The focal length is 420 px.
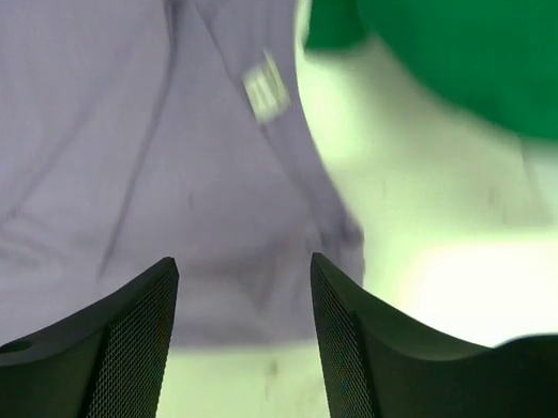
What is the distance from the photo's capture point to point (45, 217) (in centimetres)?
27.1

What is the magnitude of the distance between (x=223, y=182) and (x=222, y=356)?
0.115 meters

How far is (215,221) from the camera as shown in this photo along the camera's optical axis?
0.262 m

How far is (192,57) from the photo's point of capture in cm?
24.8

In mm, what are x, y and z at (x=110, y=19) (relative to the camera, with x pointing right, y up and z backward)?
(-102, 115, -248)

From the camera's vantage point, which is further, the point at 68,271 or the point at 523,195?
the point at 68,271

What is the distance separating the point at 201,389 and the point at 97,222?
5.19 inches

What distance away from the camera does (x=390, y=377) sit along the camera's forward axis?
67 millimetres

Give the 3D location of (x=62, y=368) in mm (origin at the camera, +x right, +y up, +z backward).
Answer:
(-35, -26, -65)

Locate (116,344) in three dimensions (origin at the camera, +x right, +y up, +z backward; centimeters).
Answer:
(-3.5, -3.0, -8.9)

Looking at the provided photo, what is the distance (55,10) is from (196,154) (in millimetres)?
125

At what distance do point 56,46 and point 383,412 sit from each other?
0.276m

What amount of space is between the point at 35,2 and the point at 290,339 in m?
0.264

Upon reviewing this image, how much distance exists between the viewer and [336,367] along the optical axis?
0.113 metres

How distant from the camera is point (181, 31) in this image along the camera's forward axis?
9.70 inches

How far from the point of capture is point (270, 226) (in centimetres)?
26.0

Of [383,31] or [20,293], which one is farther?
[20,293]

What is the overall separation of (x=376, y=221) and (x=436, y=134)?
2.38 inches

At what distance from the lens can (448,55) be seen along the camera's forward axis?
23.3 cm

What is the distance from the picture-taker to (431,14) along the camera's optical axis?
0.228m
